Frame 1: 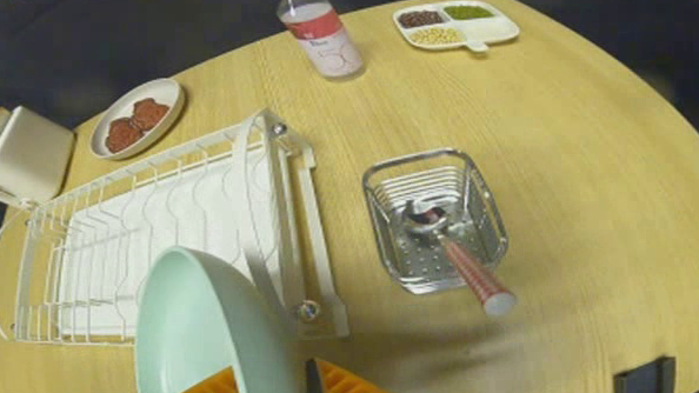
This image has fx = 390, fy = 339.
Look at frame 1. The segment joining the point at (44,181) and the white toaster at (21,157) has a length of 6.5 centimeters.
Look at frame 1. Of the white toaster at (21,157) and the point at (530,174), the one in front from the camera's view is the point at (530,174).
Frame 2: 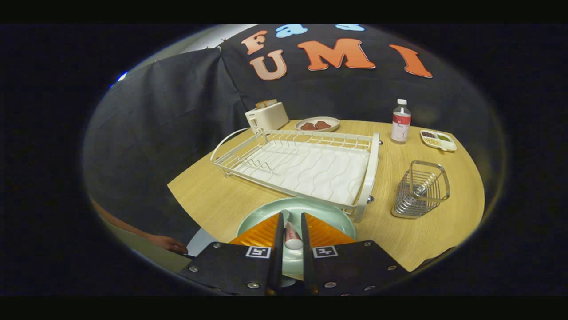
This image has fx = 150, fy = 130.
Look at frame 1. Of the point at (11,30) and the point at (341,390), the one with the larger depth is the point at (11,30).
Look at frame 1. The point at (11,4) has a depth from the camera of 38.1 centimeters.
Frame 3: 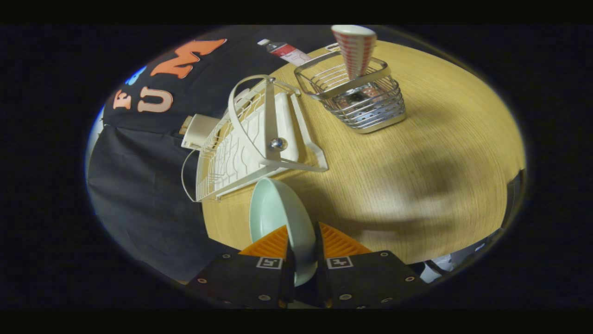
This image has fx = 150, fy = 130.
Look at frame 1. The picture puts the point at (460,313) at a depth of 30.6 centimeters.
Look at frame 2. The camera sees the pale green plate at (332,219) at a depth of 23.6 centimeters.
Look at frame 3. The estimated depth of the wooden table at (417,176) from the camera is 13.1 centimeters.
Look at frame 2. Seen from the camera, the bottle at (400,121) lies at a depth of 30.9 centimeters.
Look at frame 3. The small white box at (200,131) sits 52.3 centimeters from the camera.
